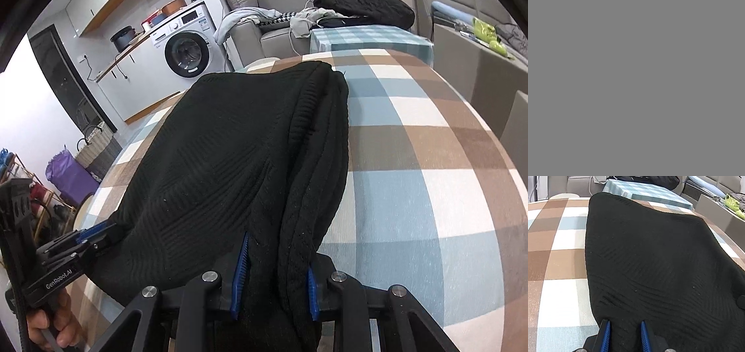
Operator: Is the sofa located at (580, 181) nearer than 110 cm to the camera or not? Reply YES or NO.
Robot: NO
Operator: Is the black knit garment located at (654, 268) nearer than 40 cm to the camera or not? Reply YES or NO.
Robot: YES
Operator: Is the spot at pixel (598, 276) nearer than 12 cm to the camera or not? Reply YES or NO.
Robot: NO
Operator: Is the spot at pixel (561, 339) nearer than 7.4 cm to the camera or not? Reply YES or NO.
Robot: NO
